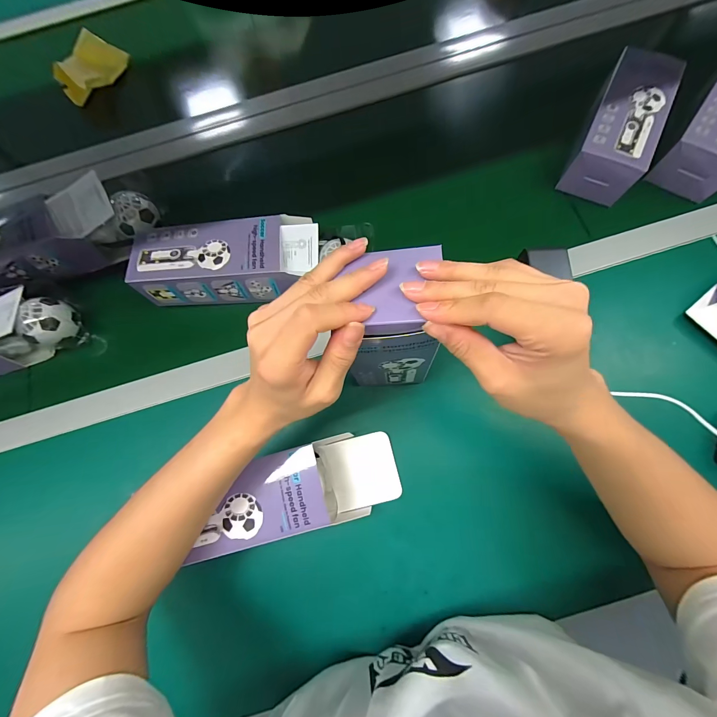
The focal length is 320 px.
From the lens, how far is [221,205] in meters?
0.563

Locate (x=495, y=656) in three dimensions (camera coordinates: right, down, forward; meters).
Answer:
(0.103, 0.226, 0.241)

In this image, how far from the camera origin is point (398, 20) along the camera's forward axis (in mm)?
1167

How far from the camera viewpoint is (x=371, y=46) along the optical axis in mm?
1210

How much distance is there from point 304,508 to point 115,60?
2.672ft

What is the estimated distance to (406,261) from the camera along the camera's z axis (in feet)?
0.726

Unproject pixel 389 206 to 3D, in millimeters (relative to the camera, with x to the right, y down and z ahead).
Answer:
(69, -335, 702)

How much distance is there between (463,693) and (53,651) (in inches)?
11.15

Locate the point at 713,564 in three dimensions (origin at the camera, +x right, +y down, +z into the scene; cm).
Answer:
(26.5, 15.4, 23.7)

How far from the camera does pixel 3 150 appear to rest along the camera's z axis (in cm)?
78.2

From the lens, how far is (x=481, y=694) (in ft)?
0.672

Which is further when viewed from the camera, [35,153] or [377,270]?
[35,153]

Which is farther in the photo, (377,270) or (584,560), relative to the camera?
(584,560)

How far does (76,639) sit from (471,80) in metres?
1.900

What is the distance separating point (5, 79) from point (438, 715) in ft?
4.582

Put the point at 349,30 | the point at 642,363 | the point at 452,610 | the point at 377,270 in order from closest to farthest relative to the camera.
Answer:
the point at 377,270 < the point at 452,610 < the point at 642,363 < the point at 349,30

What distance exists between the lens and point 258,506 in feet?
1.022

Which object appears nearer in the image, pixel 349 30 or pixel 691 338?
pixel 691 338

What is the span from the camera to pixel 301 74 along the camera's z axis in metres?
1.219

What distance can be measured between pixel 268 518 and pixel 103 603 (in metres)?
0.128

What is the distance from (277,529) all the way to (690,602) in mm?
330

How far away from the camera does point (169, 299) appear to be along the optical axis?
0.429 m

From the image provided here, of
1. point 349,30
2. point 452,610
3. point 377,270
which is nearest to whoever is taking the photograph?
point 377,270
